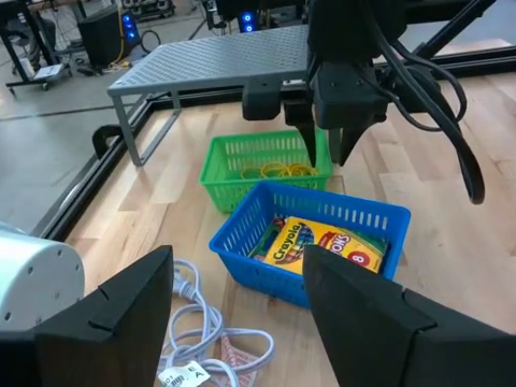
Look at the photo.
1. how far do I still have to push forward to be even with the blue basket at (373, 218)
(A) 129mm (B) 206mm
B
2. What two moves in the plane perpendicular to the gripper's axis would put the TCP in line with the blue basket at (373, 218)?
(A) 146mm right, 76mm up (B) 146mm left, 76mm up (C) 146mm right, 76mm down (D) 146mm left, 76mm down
C
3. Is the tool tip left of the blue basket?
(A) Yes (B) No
A
